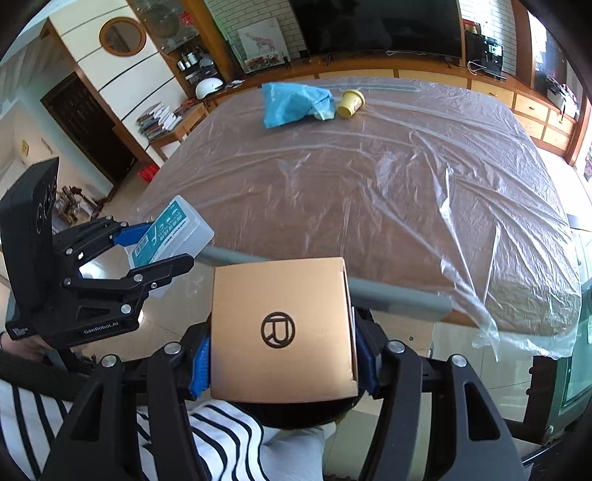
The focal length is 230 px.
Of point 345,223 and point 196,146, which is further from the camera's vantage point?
point 196,146

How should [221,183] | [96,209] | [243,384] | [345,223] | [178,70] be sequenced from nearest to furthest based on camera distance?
[243,384], [345,223], [221,183], [178,70], [96,209]

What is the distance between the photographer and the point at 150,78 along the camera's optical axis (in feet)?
4.556

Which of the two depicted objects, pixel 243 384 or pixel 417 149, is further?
pixel 417 149

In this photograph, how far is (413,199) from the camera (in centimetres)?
18.9

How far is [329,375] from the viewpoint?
0.070 m

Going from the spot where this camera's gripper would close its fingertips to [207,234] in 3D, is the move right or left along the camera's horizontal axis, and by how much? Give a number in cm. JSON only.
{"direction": "left", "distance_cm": 6.2}

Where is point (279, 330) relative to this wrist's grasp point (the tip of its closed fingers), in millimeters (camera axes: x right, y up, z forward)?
(-3, 7, -50)

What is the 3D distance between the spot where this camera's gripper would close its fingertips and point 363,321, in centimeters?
5.1

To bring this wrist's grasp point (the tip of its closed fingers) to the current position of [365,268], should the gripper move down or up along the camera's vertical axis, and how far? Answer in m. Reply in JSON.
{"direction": "up", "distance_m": 0.021}

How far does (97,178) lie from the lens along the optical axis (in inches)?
93.51

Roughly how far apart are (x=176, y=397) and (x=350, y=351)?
61 millimetres

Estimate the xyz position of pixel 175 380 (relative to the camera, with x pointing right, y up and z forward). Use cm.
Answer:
(-3.7, -4.4, 6.1)

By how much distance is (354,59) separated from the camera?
3.951ft

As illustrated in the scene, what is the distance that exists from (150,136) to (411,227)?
6.852 feet

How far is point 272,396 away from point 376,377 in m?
0.037

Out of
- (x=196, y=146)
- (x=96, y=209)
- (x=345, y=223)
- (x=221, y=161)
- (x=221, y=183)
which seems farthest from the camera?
(x=96, y=209)

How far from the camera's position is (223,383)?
2.90 inches

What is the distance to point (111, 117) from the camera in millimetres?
1229

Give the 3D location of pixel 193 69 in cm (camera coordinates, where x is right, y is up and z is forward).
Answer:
(-91.7, 181.0, 160.9)

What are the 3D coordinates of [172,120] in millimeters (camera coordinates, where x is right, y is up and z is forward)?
(-933, 1073, 1506)

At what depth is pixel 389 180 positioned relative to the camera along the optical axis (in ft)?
0.686

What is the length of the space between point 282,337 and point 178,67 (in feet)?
8.623

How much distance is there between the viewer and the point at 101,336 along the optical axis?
10.1cm

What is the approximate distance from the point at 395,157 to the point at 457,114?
0.590ft

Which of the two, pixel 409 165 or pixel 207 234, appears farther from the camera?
pixel 409 165

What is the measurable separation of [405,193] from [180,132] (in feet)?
6.114
